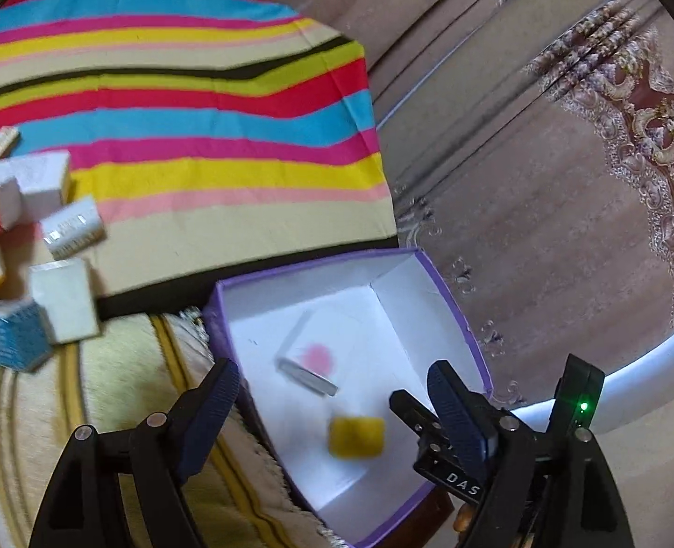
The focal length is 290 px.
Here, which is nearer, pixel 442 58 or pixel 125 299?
pixel 125 299

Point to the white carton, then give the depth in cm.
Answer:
[314, 353], 33.9 cm

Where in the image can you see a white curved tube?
(664, 358)

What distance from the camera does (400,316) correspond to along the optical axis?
1.416 ft

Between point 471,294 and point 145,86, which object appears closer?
point 145,86

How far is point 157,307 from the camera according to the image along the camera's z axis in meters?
0.173

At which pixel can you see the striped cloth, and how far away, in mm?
(196, 115), 287 mm

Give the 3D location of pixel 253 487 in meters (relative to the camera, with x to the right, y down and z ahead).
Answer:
(-0.045, 0.116, 0.120)

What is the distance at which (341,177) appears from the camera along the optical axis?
391 mm

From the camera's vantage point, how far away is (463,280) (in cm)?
92.0

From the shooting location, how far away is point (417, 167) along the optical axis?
2.863 feet

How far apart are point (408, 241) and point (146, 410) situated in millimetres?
1024

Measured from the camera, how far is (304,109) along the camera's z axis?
40.2 centimetres

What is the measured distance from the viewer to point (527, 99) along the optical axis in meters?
0.589

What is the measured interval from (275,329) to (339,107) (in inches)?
13.59

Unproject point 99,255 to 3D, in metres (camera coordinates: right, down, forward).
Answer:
(-0.172, -0.015, 0.155)

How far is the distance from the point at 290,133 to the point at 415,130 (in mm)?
468

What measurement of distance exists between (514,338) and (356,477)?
0.762 m

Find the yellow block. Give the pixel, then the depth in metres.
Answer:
(355, 434), 0.301 metres

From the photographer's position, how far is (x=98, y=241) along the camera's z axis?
0.517 ft
